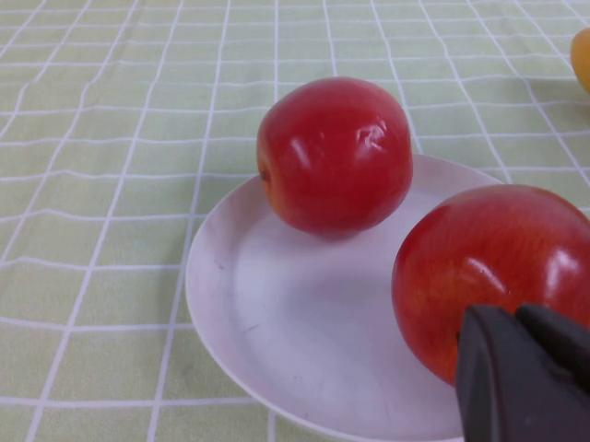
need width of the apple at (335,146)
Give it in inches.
2.8 in.

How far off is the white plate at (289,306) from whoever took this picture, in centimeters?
27.1 cm.

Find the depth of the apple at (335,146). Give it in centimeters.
24.5 cm.

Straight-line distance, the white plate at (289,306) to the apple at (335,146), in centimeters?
8.1 cm.

